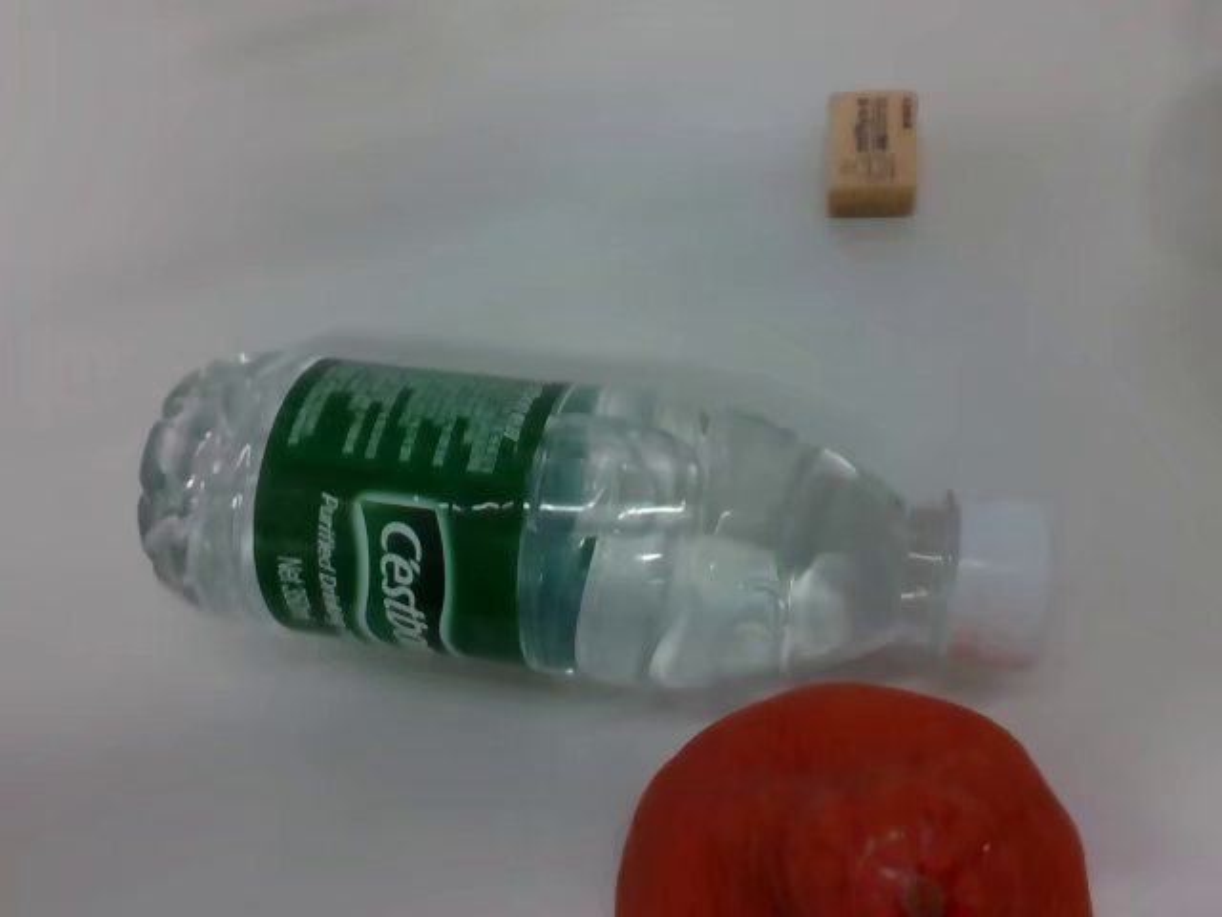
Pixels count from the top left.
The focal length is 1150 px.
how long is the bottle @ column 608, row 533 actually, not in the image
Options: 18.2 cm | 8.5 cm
18.2 cm
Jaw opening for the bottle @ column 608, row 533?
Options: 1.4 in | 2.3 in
2.3 in
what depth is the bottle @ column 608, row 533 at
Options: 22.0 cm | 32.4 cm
22.0 cm
